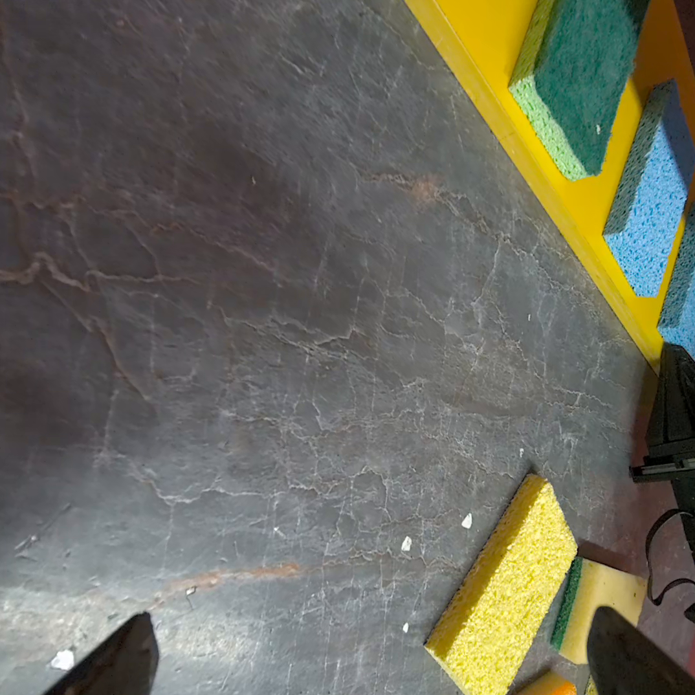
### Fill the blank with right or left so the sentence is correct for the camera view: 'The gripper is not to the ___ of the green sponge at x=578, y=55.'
Right

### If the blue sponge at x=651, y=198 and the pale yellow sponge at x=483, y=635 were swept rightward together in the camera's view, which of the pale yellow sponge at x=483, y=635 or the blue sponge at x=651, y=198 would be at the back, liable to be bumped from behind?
The pale yellow sponge

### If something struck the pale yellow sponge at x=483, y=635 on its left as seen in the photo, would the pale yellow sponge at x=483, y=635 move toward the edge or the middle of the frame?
The edge

